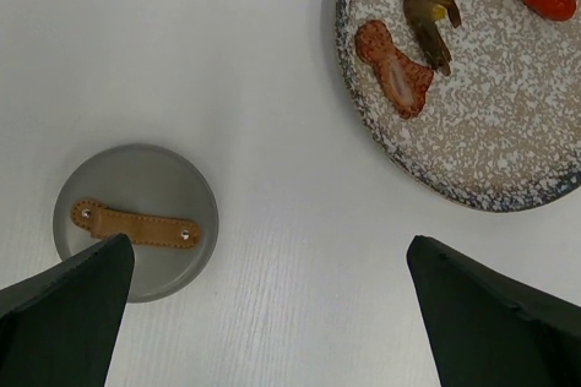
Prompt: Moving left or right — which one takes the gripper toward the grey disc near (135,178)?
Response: left

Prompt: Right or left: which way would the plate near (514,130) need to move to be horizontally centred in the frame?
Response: left

